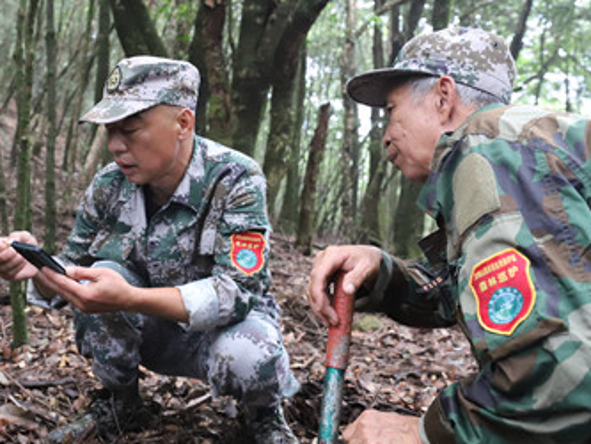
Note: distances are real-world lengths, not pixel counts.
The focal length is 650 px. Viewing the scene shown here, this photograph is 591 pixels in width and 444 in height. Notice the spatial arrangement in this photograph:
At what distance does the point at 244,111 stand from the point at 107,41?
323 centimetres

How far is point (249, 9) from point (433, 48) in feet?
18.7

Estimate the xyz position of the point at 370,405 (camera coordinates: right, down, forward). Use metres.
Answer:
(0.40, 1.00, 3.62)

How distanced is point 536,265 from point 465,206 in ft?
0.74

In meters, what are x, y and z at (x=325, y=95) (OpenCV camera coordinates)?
(1.12, -4.89, 24.96)

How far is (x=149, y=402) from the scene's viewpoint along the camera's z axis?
3.35 meters

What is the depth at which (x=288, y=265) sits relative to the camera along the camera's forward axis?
26.8ft

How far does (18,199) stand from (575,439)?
3.60 metres

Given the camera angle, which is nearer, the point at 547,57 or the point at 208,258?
the point at 208,258

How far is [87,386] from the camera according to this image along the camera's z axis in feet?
11.5

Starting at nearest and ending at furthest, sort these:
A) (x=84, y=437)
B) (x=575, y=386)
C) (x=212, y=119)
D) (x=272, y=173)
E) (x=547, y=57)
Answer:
(x=575, y=386) → (x=84, y=437) → (x=212, y=119) → (x=272, y=173) → (x=547, y=57)

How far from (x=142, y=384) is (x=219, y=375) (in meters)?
1.19

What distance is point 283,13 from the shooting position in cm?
722

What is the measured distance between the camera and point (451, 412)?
167 cm

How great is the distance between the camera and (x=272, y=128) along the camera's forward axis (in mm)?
8718

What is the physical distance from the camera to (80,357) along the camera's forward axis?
3907 millimetres

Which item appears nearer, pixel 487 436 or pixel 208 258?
pixel 487 436

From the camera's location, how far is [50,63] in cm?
537

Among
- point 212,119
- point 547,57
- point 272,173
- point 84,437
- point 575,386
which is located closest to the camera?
point 575,386

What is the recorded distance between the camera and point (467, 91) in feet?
6.46

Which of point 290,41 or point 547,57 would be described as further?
point 547,57

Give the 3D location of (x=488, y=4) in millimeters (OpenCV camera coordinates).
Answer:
(4281, -4861, 14734)

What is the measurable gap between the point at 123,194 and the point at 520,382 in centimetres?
203
